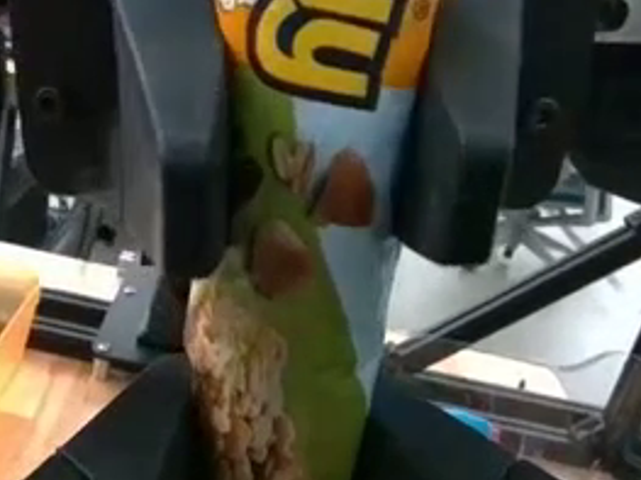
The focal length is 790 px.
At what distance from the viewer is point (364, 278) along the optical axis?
0.268 feet

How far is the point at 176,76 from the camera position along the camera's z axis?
72 millimetres

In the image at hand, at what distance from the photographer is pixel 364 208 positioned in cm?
7.9

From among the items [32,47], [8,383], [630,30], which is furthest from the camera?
[8,383]

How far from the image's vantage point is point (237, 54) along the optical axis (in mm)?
75

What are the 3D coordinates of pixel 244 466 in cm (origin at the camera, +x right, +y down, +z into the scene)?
(-0.8, 2.5, 8.6)

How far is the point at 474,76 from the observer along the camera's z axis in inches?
3.04

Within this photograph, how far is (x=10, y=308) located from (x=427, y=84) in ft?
1.910

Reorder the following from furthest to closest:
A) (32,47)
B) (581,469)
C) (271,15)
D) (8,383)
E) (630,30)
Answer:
(581,469) → (8,383) → (630,30) → (32,47) → (271,15)

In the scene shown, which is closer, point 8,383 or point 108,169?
point 108,169

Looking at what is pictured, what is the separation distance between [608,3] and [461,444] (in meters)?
0.090

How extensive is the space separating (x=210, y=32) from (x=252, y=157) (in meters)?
0.013

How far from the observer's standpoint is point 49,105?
12.2 centimetres

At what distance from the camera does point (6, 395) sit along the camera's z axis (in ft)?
1.768

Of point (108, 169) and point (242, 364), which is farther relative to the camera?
point (108, 169)

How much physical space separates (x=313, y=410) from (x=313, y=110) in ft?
0.104

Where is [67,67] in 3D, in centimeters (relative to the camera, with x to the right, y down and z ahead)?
(-4.0, -2.7, 12.0)

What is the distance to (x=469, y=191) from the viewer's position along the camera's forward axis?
7.5cm

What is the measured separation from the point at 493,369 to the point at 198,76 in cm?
69.2

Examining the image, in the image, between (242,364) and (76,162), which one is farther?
(76,162)

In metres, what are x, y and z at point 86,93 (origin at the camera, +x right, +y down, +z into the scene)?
(-0.037, -0.023, 0.122)

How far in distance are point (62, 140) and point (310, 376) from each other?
0.212ft

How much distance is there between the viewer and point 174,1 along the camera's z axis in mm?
79
